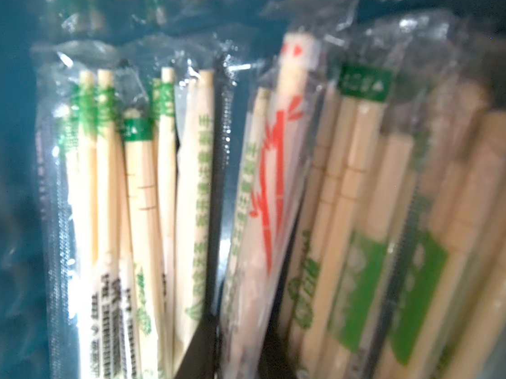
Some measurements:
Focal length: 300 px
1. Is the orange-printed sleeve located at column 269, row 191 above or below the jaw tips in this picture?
above
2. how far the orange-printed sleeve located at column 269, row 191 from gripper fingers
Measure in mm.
50 mm
